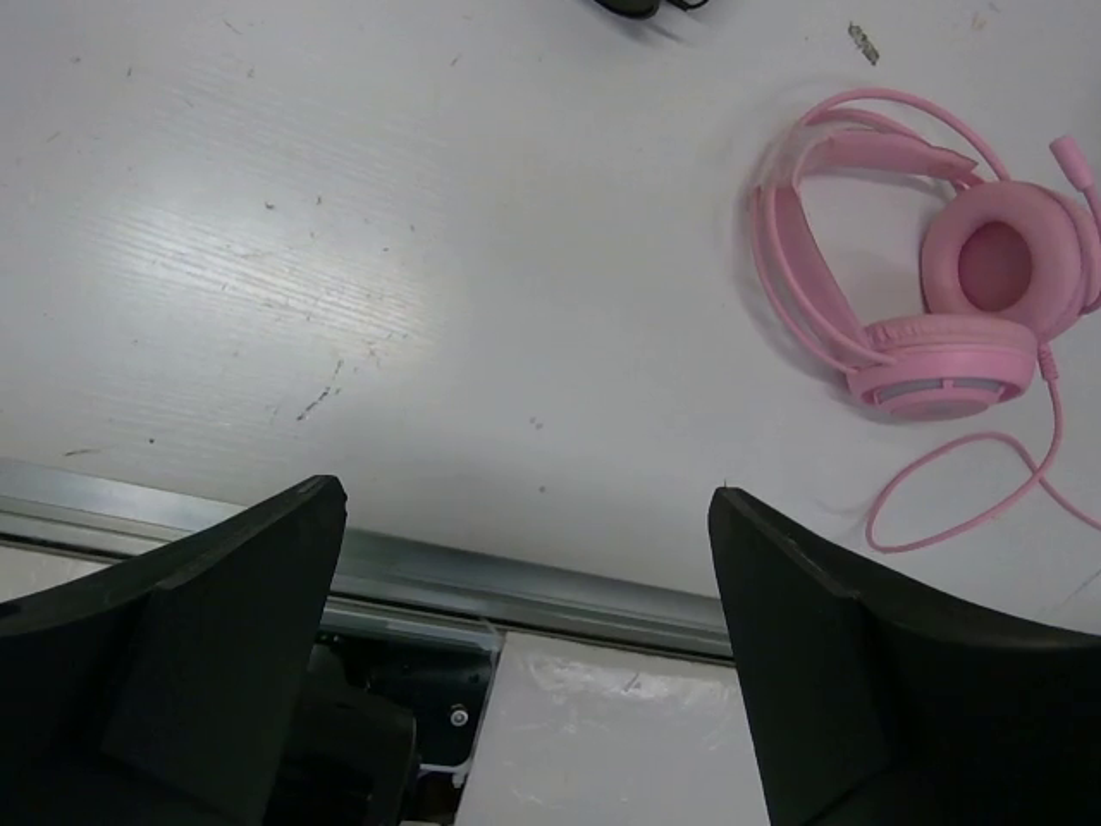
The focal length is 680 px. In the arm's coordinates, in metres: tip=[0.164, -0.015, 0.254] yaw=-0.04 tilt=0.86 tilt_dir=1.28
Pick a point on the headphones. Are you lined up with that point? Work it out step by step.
Headphones: at (1010, 253)
Spot straight below the gripper: (423, 425)
Gap right in the picture ≈ 0.352 m
Gap up in the picture ≈ 0.105 m
Picture right, in the arm's axes = (cos(yaw), sin(yaw)) = (cos(-0.04), sin(-0.04)) = (0.999, -0.040)
Picture up, in the arm's axes = (-sin(yaw), cos(yaw)) = (0.040, 0.999)
Move = gap right × picture right + gap up × picture up = 0.352 × (0.999, -0.040) + 0.105 × (0.040, 0.999) = (0.356, 0.091) m
Goal = tip + move = (0.164, -0.015) + (0.356, 0.091) = (0.520, 0.076) m
Distance to move = √(0.356² + 0.091²) = 0.367 m
Lined up (within 0.02 m)? 0.367 ≥ 0.02, so no
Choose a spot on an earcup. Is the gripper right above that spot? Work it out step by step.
Earcup: at (957, 365)
Spot straight below the gripper: (423, 425)
Gap right in the picture ≈ 0.287 m
Gap up in the picture ≈ 0.035 m
Picture right, in the arm's axes = (cos(yaw), sin(yaw)) = (cos(-0.04), sin(-0.04)) = (0.999, -0.040)
Picture up, in the arm's axes = (-sin(yaw), cos(yaw)) = (0.040, 0.999)
Move = gap right × picture right + gap up × picture up = 0.287 × (0.999, -0.040) + 0.035 × (0.040, 0.999) = (0.288, 0.023) m
Goal = tip + move = (0.164, -0.015) + (0.288, 0.023) = (0.452, 0.008) m
Distance to move = √(0.288² + 0.023²) = 0.289 m
Lined up (within 0.02 m)? 0.289 ≥ 0.02, so no
